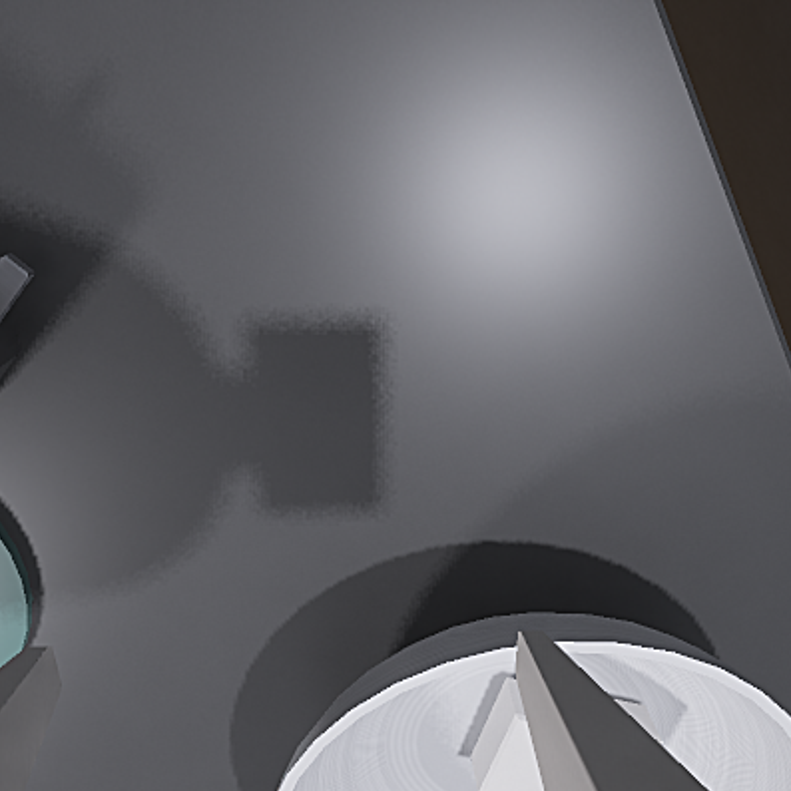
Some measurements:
1. How much farther forward along the tool axis is pixel 411,479 than the fingertips? Answer in a sentence.
For the fingertips to be even with pixel 411,479, the arm must advance 8.5 centimeters.
2. What depth would a depth sensor at the camera report for pixel 654,445? Tell me briefly.
The depth of pixel 654,445 is 19.4 centimeters.
3. Left/right offset of pixel 411,479 with respect to the end effector? Answer in a sentence.
Lining my fingers up with pixel 411,479 takes a sideways move of 2.6 centimeters to the right.
4. Where along the depth axis is pixel 501,234, counting from the camera? Tell me briefly.
Pixel 501,234 sits 17.0 centimeters from the camera.
